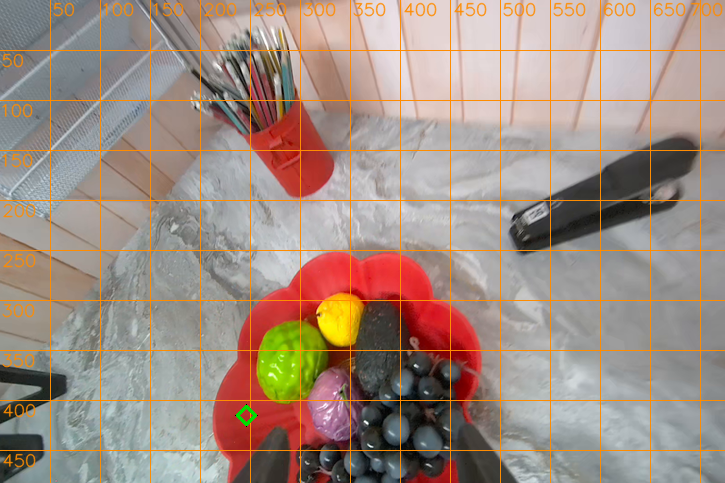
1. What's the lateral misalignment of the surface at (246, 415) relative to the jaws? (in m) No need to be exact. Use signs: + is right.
-0.12
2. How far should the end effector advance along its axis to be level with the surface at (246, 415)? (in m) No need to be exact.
0.15
